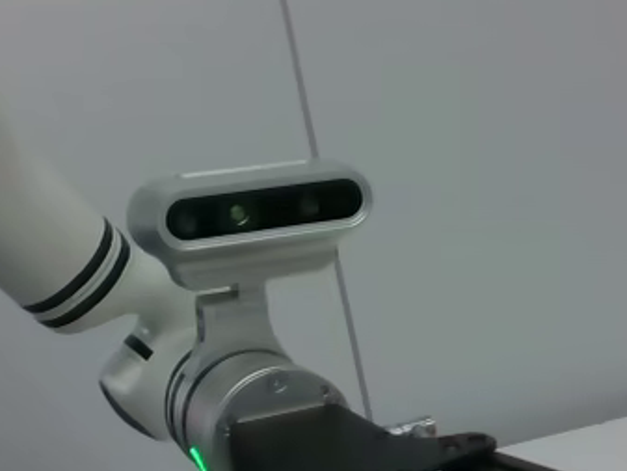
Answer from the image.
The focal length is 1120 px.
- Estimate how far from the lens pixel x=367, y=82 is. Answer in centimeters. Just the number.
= 83.5
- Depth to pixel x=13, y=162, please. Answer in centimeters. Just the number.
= 48.8
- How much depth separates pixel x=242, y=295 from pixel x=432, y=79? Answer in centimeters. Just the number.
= 37.0
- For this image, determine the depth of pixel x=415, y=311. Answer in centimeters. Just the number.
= 85.9
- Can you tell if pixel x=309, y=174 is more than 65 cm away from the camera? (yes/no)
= no
